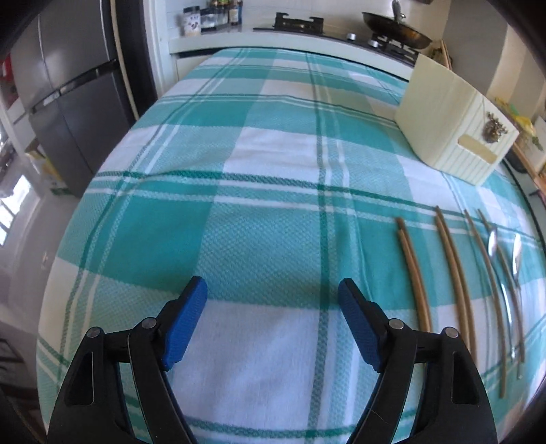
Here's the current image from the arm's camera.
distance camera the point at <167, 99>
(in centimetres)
roughly 24.8 centimetres
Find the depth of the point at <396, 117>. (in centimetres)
roughly 25.0 centimetres
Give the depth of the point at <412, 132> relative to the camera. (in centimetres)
roughly 21.4 centimetres
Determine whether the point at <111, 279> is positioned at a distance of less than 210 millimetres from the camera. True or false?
true
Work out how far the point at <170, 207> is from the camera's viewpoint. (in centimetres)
roughly 14.5 centimetres
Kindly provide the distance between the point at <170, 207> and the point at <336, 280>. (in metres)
roughly 0.128 metres
